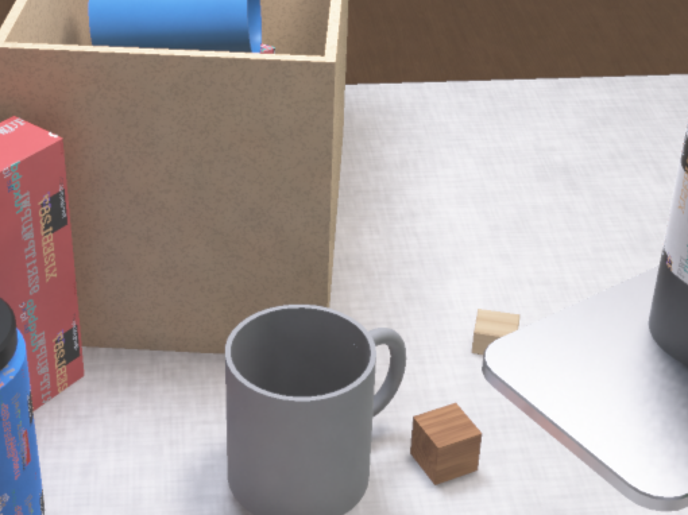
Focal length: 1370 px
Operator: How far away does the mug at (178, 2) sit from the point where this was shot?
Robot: 899 mm.
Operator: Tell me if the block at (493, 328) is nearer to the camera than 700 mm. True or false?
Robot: False.
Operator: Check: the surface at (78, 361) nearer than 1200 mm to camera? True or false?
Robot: True.
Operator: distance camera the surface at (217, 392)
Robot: 877 mm.
